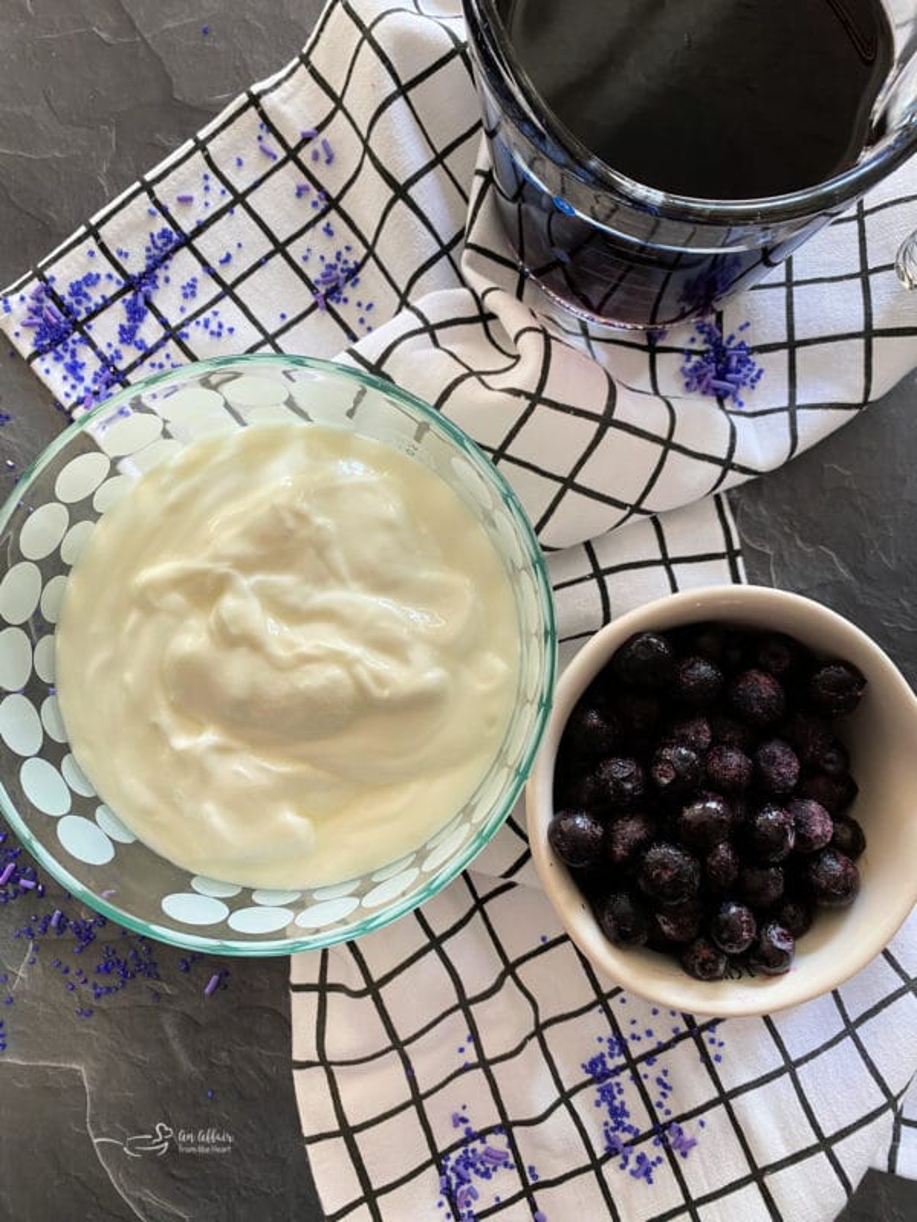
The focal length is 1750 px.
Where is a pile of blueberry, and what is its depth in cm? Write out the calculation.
Location: (711, 795)
Edges: (702, 978), (717, 623)
Apparent size = √((717 - 702)² + (978 - 623)²) = 355 px
Actual size ≈ 8.3 cm
Distance from the camera = focal length · actual size / apparent size = 1750 · 8.3 / 355 = 40.9 cm
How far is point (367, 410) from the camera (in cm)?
41.6
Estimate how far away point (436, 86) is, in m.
0.446
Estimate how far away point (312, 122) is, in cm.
45.6
